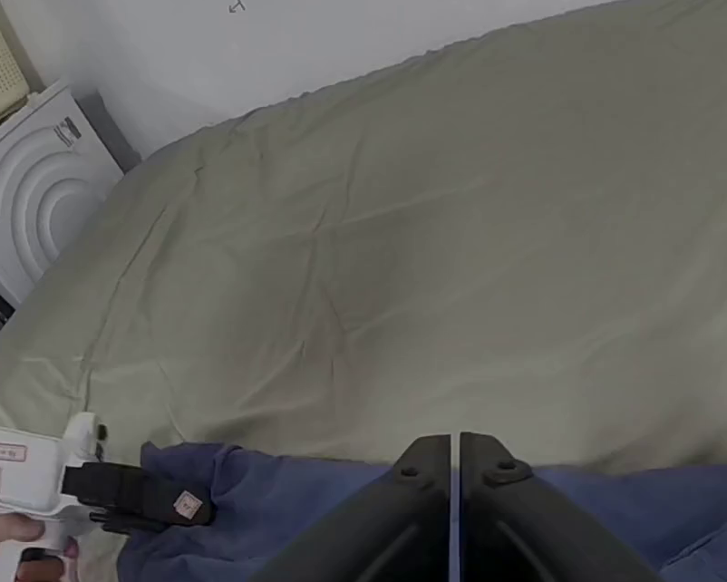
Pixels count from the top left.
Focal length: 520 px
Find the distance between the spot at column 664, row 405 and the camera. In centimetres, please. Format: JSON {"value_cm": 29.9}
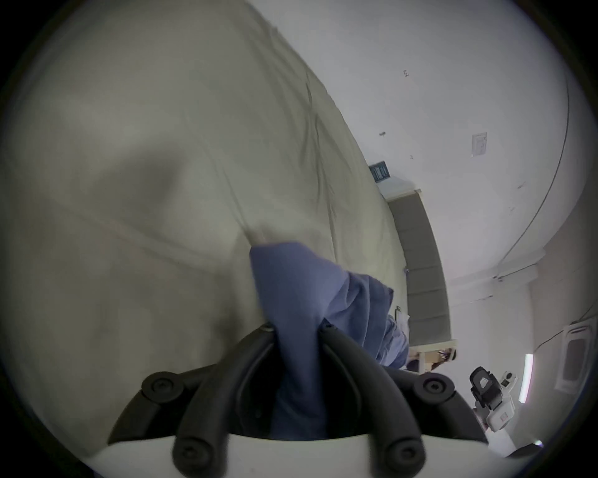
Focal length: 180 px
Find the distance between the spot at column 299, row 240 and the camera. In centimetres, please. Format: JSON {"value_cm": 17.1}
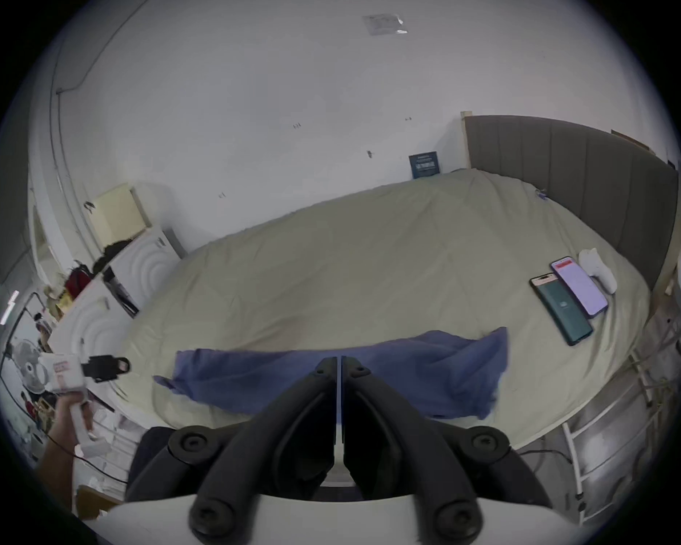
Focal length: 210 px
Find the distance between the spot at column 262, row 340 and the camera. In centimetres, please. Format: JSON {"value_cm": 41.4}
